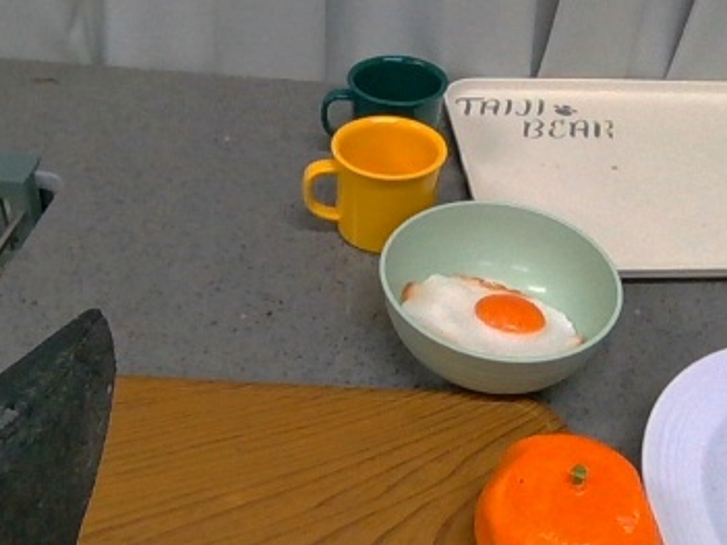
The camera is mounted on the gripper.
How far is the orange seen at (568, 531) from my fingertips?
25.1 cm.
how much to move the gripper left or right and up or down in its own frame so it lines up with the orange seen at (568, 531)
6.4 cm right, then 20.5 cm down.
